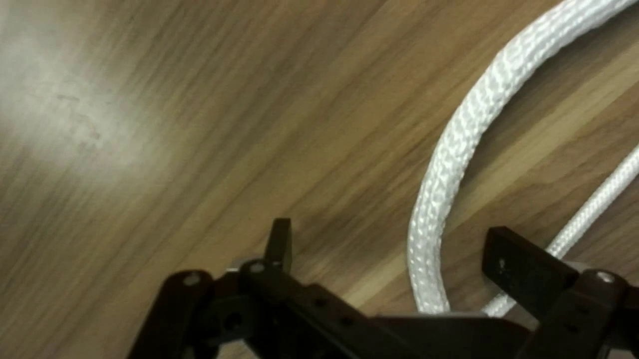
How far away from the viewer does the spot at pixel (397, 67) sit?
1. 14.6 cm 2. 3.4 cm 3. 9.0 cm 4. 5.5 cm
1. 14.6 cm
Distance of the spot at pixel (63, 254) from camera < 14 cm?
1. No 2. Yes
1. No
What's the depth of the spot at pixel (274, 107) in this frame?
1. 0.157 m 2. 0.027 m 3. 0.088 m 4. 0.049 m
1. 0.157 m
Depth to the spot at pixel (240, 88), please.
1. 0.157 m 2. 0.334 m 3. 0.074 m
1. 0.157 m
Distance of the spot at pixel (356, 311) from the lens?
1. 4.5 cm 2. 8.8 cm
2. 8.8 cm
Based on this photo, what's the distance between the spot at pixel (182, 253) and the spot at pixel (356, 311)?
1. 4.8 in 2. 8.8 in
1. 4.8 in
